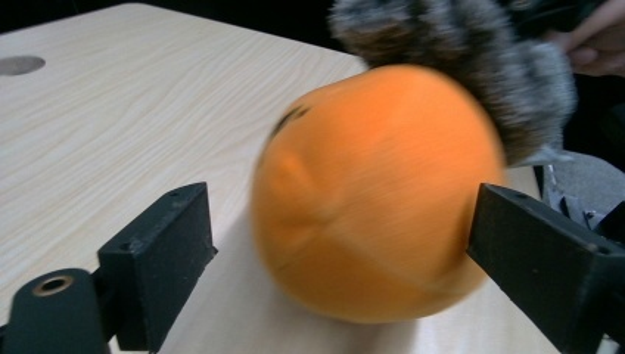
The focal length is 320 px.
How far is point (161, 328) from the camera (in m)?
0.071
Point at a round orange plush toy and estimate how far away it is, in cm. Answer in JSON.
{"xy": [382, 152], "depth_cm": 8.9}
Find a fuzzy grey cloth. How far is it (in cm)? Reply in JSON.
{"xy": [450, 36], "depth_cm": 13.3}
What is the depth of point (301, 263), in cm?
11.1
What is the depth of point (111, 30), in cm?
42.5
